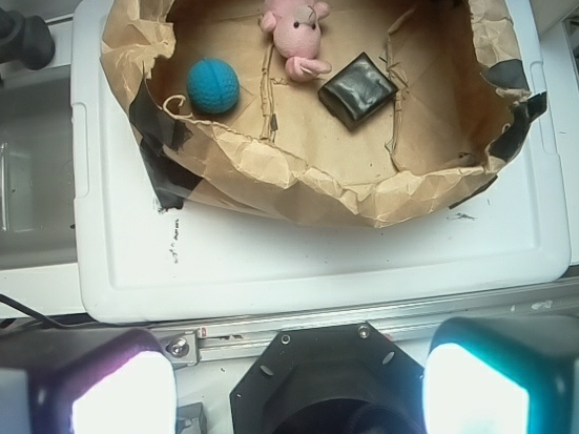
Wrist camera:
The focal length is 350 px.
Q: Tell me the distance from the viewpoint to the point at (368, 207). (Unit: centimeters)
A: around 18.9 centimeters
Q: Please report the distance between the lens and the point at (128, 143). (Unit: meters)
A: around 0.291 meters
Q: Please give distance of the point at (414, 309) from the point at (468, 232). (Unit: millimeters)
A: around 78 millimeters
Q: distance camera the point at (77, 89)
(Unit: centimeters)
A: around 29.4 centimeters
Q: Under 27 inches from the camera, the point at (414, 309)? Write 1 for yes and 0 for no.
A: 1
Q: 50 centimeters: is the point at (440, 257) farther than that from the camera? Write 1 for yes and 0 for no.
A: 0
